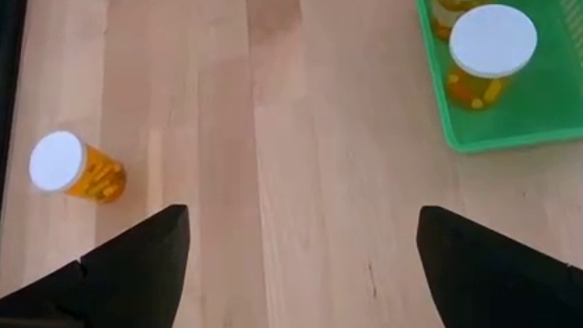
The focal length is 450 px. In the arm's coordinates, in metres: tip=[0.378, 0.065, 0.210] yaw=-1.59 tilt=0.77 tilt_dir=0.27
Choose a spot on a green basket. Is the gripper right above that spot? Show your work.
Green basket: pixel (579, 102)
Spot straight below the gripper: (348, 291)
Gap right in the image ≈ 0.163 m
Gap up in the image ≈ 0.117 m
Image right, in the arm's axes = (cos(yaw), sin(yaw)) = (cos(-1.59), sin(-1.59)) = (-0.019, -1.000)
Image up, in the arm's axes = (-sin(yaw), cos(yaw)) = (1.000, -0.019)
Move = gap right × image right + gap up × image up = 0.163 × (-0.019, -1.000) + 0.117 × (1.000, -0.019) = (0.114, -0.165) m
New position = tip + move = (0.378, 0.065) + (0.114, -0.165) = (0.492, -0.100) m
Length of the move = √(0.114² + (-0.165)²) = 0.201 m
Lined up (within 0.02 m)? 0.201 ≥ 0.02, so no
